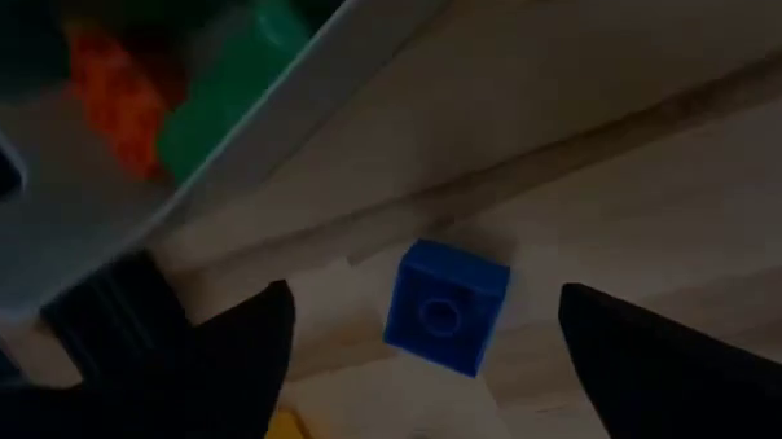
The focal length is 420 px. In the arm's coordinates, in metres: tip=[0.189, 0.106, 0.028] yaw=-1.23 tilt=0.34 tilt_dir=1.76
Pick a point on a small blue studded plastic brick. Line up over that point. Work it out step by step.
Small blue studded plastic brick: at (451, 285)
Where the gripper would land: (448, 280)
Error right in the picture ≈ 0.001 m
Error up in the picture ≈ -0.001 m
Picture right, in the arm's axes = (cos(yaw), sin(yaw)) = (cos(-1.23), sin(-1.23)) = (0.334, -0.942)
Picture up, in the arm's axes = (-sin(yaw), cos(yaw)) = (0.942, 0.334)
Move = error right × picture right + error up × picture up = 0.001 × (0.334, -0.942) + (-0.001) × (0.942, 0.334) = (-0.001, -0.001) m
Target = tip + move = (0.189, 0.106) + (-0.001, -0.001) = (0.188, 0.105) m
Distance to move = √((-0.001)² + (-0.001)²) = 0.001 m
Lined up to begin with (within 0.02 m)? 0.001 < 0.02, so yes
